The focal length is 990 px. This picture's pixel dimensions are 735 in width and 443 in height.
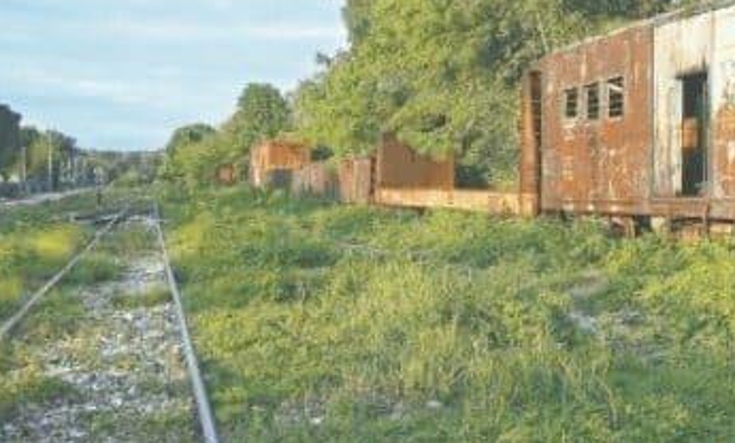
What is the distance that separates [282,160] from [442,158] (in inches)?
1178

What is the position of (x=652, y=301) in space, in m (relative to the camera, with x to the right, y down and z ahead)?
(3.11, 0.87, 10.52)

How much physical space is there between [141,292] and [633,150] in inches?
299

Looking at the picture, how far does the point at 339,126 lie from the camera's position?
3560 cm

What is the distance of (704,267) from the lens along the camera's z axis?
10.8 meters

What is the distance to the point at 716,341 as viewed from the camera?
823cm

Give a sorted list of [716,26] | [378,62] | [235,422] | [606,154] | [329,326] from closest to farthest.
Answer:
1. [235,422]
2. [329,326]
3. [716,26]
4. [606,154]
5. [378,62]

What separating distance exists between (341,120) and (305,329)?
1017 inches

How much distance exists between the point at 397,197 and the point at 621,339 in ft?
65.3

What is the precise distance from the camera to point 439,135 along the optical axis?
29.5m

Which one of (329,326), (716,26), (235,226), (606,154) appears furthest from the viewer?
(235,226)

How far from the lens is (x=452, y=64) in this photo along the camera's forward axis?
2744 centimetres

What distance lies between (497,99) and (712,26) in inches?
561

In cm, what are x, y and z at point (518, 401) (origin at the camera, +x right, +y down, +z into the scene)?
(104, 122, 671)

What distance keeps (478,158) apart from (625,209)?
45.0 ft

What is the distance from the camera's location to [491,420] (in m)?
6.12

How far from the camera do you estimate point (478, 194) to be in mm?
22616

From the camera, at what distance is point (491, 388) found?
691cm

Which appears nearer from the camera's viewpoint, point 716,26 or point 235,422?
point 235,422

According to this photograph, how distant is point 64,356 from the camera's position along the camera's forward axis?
958 centimetres

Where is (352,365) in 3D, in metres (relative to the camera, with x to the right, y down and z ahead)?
(-0.11, 1.15, 8.05)

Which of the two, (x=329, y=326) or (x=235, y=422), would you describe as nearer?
(x=235, y=422)

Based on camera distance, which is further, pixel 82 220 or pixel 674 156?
pixel 82 220
